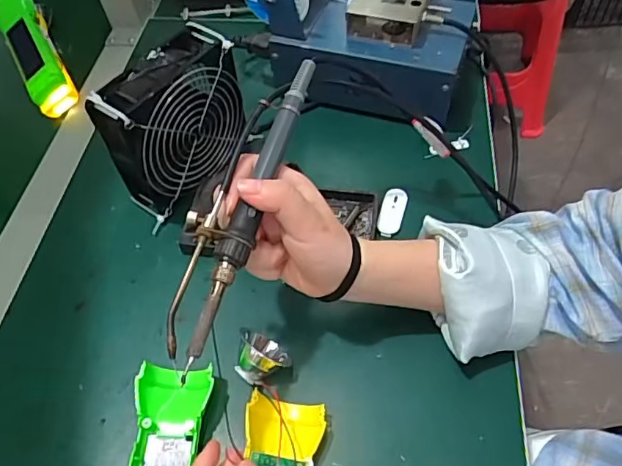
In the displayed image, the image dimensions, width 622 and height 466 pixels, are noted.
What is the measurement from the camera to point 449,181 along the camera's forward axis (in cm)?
48.3

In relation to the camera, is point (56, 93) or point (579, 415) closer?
point (56, 93)

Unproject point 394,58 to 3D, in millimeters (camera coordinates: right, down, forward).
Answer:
(76, -158, 477)

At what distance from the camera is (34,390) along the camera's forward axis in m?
0.380

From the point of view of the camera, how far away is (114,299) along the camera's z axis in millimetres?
429

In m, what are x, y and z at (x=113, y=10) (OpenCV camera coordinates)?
(-0.233, -0.263, 0.624)

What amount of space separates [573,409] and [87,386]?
977mm

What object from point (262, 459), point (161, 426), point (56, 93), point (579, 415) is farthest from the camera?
point (579, 415)

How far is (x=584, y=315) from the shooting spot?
0.358m

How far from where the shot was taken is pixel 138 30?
64.0 centimetres

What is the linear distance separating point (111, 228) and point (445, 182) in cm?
30.3

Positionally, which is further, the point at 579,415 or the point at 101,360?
the point at 579,415

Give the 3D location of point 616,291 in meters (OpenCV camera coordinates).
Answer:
(0.198, 0.038, 0.343)

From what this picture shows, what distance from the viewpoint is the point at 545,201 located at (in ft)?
4.656

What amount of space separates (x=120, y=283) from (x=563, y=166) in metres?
1.357

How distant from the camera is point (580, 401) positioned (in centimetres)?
104.8

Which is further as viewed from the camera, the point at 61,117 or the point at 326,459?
the point at 61,117

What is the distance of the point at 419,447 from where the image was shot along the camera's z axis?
35.5cm

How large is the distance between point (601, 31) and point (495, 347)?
1888 mm

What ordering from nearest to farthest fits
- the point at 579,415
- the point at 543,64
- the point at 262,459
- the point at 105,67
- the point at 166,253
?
the point at 262,459, the point at 166,253, the point at 105,67, the point at 579,415, the point at 543,64

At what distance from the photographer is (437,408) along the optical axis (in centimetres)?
36.8

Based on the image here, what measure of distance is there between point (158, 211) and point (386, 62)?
24.5cm

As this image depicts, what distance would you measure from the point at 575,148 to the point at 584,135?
0.061 metres
